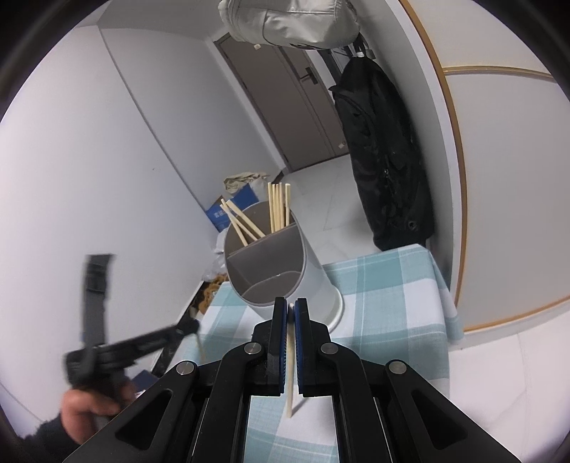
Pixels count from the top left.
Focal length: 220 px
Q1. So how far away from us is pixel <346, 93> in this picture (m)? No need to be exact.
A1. Pixel <346, 93> has a depth from the camera of 0.3 m.

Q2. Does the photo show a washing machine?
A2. no

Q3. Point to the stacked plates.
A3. I don't see any stacked plates in this image.

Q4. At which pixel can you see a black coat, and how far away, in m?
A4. <385, 171>, 0.4 m

